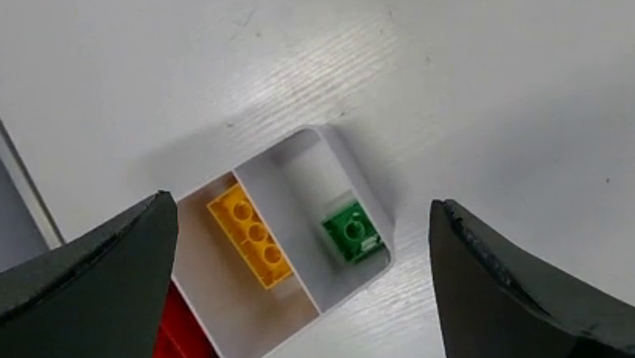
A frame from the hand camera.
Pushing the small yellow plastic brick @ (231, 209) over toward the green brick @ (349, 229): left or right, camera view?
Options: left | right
right
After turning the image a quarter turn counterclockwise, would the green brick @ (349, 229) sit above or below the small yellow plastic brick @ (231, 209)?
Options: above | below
above
